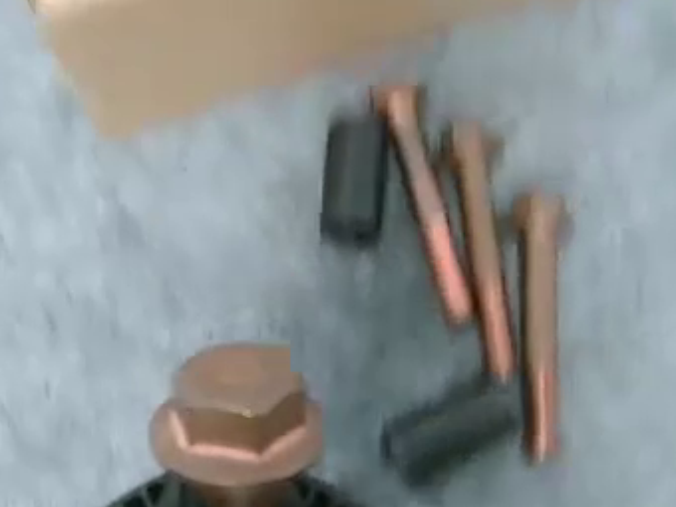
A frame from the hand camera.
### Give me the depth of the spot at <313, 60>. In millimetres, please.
Roughly 282 mm.

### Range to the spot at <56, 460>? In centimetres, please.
Roughly 24.9 cm.

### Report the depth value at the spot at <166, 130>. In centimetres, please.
Roughly 28.8 cm.

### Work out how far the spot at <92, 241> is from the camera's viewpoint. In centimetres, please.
Roughly 27.4 cm.

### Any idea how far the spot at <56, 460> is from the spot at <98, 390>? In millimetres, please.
Roughly 23 mm.

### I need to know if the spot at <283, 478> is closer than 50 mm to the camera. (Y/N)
N.

